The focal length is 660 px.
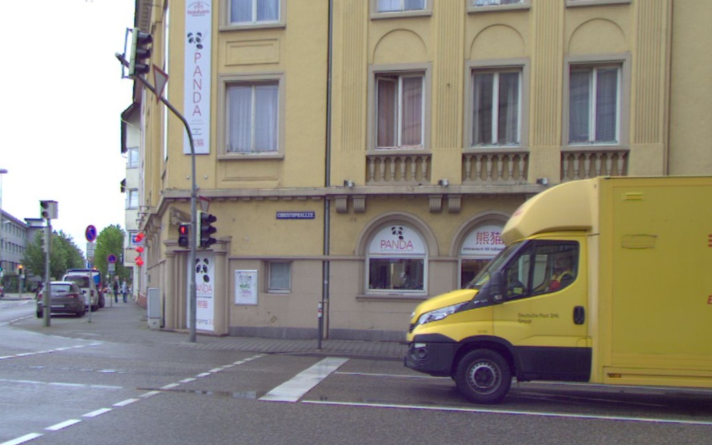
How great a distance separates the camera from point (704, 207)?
27.8 ft

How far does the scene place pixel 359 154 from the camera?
55.4 ft

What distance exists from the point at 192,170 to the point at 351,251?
4737 mm

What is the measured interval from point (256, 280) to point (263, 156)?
314cm

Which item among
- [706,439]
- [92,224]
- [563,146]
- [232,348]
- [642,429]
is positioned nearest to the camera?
[706,439]

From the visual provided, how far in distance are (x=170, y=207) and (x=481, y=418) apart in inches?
480

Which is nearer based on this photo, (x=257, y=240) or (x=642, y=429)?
(x=642, y=429)

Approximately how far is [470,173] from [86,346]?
9965mm

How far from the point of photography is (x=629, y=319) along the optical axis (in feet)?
27.5

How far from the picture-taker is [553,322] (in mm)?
8529

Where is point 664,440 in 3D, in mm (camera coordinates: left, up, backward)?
(-3743, -2579, -8314)

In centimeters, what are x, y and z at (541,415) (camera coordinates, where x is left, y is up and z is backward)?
(-214, -216, -775)

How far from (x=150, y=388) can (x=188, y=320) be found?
7301 mm

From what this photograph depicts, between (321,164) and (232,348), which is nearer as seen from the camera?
(232,348)

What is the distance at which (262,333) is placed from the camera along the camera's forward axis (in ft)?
55.8

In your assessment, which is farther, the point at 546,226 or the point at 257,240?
the point at 257,240

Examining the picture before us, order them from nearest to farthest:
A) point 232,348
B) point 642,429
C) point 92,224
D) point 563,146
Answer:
1. point 642,429
2. point 232,348
3. point 563,146
4. point 92,224

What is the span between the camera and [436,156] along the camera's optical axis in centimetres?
1671

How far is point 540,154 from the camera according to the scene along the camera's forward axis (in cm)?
1651

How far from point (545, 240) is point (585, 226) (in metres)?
0.50

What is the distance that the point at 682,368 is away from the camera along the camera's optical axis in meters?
8.31

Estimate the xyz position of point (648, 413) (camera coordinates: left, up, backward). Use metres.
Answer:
(-3.47, -2.22, -8.14)

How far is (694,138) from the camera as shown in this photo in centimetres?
1655
